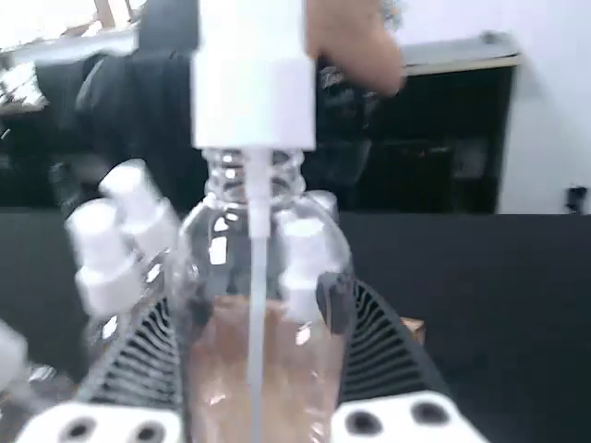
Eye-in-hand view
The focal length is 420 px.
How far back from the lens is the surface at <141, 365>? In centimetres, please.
9.2 cm, roughly.
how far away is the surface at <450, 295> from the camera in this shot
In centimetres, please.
I'd estimate 30.7 cm.
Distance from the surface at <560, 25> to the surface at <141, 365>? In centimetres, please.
Best guess: 165.7 cm.
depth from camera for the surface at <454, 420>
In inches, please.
3.0 in from the camera.
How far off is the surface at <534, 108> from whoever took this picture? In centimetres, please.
Depth: 147.5 cm.
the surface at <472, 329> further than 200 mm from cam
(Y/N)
Y
